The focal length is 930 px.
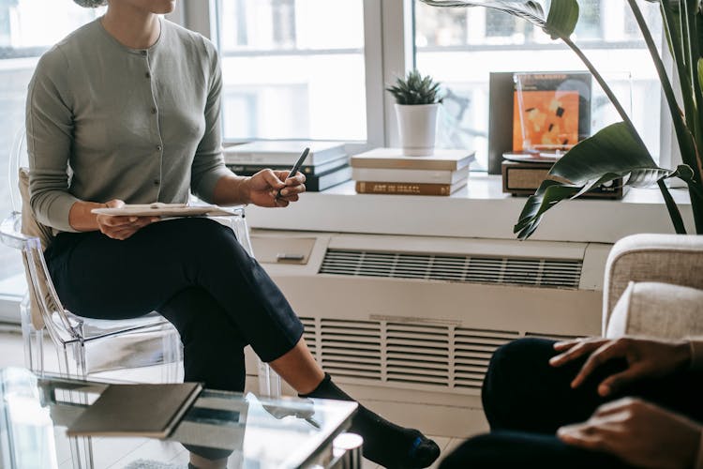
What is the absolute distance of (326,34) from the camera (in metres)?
2.91

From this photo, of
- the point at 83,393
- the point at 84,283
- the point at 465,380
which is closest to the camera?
the point at 83,393

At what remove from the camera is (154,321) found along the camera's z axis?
210 centimetres

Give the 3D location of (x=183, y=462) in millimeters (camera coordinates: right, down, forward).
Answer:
(-295, 400, 1624)

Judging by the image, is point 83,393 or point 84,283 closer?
point 83,393

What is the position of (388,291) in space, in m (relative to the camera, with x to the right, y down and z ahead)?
(0.10, 0.15, 2.41)

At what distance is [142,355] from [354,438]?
762 millimetres

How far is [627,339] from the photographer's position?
4.48ft

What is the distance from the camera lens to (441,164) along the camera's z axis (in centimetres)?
247

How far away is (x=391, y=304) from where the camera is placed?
2.41m

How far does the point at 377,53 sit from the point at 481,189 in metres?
0.58

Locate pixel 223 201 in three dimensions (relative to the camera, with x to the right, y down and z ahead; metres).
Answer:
(-0.30, -0.08, 2.20)

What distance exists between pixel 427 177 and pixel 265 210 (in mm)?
483

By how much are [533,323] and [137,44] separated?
45.3 inches

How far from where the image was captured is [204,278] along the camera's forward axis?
73.0 inches

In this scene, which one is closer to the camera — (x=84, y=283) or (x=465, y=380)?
(x=84, y=283)

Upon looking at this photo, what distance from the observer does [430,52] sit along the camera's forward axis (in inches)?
111

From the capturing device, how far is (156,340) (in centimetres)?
211

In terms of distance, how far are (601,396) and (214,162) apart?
121cm

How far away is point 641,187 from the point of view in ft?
6.27

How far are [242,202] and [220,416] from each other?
2.44 ft

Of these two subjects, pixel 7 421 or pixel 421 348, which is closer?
pixel 7 421

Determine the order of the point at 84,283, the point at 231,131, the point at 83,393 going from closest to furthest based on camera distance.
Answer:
1. the point at 83,393
2. the point at 84,283
3. the point at 231,131
